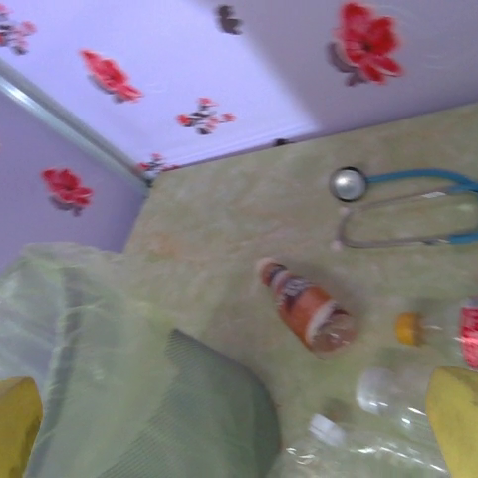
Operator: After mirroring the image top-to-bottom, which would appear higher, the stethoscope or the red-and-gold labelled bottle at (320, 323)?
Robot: the red-and-gold labelled bottle
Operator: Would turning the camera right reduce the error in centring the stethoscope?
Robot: yes
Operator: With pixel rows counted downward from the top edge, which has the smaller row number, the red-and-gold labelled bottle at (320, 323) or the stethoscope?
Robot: the stethoscope
